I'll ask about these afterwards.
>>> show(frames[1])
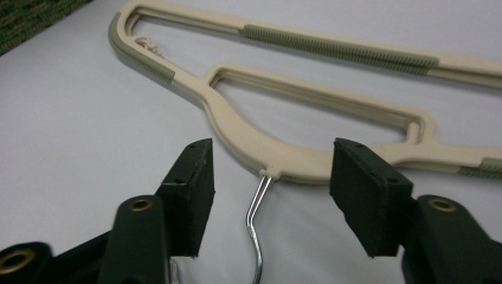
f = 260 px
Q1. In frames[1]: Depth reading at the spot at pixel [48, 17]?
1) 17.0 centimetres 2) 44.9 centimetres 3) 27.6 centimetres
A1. 3)

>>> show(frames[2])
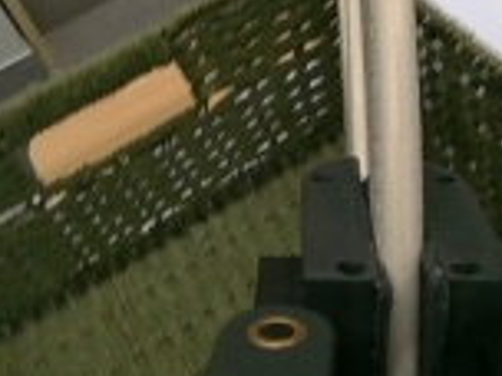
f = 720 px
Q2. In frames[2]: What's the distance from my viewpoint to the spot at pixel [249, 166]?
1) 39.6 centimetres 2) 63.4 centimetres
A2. 1)

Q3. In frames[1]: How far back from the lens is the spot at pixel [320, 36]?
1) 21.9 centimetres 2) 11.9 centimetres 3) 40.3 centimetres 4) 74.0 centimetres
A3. 1)

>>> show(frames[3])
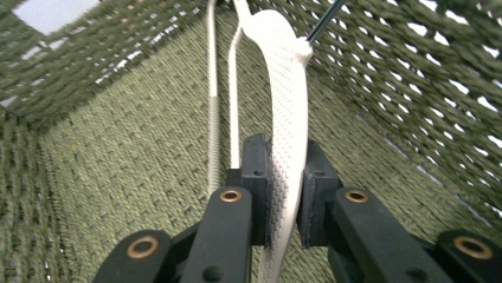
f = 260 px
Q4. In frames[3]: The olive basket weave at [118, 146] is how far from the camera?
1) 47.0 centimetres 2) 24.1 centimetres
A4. 2)

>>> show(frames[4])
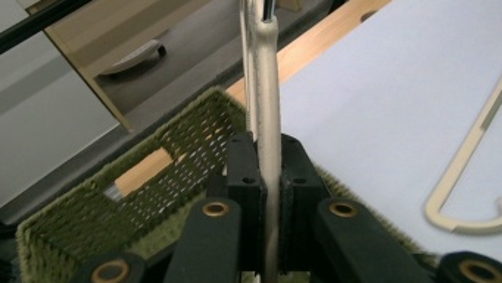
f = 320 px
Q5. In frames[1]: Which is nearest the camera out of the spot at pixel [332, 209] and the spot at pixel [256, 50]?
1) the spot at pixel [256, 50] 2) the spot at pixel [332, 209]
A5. 2)

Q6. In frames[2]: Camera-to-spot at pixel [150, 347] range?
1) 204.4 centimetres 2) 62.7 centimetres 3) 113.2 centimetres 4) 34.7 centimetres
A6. 4)

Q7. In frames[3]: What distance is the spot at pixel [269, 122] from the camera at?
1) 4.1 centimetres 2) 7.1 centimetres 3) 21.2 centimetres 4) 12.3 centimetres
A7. 3)

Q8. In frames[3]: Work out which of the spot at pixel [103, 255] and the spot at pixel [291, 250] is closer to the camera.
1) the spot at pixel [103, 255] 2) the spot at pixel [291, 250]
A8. 2)

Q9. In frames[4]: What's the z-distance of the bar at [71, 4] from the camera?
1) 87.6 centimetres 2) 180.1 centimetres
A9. 1)

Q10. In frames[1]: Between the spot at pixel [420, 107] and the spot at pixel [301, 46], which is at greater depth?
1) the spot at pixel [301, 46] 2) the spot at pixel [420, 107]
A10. 1)

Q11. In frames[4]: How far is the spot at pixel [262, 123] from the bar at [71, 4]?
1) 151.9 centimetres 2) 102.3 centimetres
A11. 2)

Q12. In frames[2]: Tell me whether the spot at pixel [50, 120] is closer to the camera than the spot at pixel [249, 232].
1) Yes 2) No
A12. 1)

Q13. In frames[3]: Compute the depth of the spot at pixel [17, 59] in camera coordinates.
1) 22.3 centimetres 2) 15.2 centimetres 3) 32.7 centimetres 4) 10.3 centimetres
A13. 1)

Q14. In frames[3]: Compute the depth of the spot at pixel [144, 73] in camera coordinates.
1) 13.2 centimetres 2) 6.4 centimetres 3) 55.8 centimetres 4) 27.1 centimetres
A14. 4)

